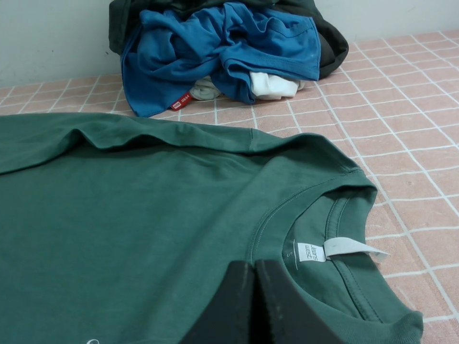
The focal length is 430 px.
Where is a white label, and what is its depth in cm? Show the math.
Pixel: (340, 245)
Endpoints: (323, 245), (384, 252)
Size in pixels = √((384 - 323)² + (252 - 245)²) = 61 px
Actual size ≈ 4.5 cm
Depth = focal length × actual size / size in pixels = 430 × 4.5 / 61 = 31.7 cm
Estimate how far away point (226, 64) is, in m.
0.541
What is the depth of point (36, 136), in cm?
55.3
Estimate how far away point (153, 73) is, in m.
0.559
